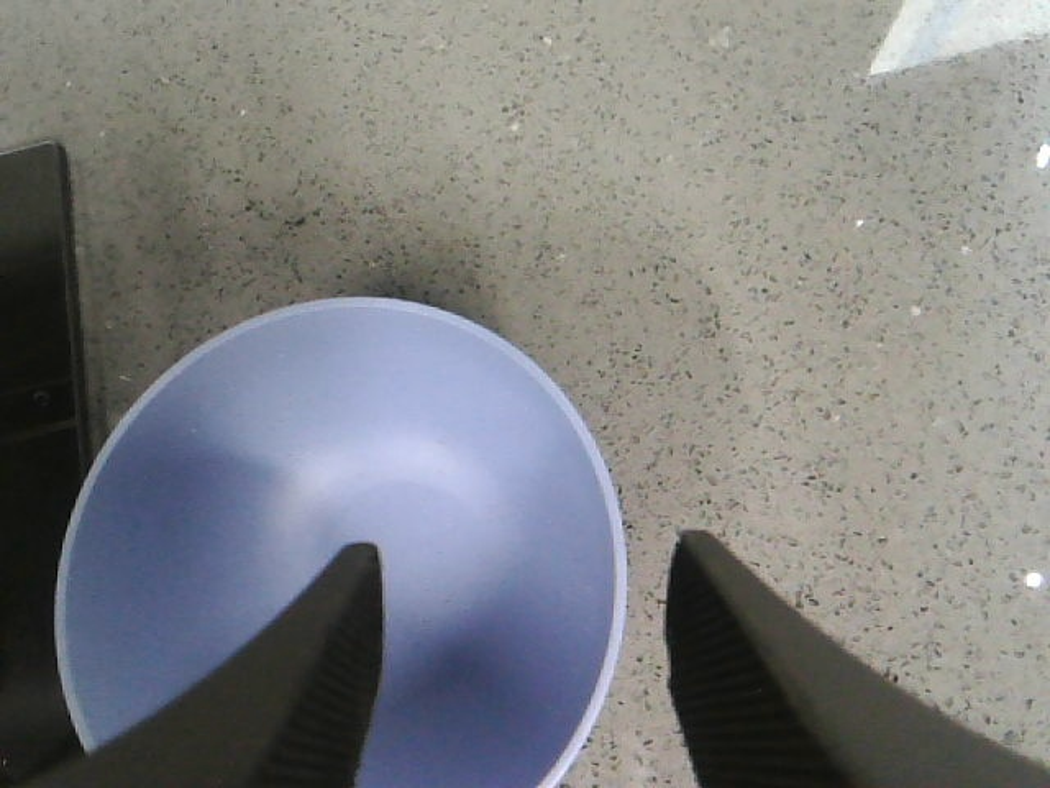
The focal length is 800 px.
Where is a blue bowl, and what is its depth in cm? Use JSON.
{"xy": [325, 426], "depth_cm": 27.7}
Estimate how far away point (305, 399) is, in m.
0.265
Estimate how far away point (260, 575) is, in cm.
26.9
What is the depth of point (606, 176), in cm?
31.8
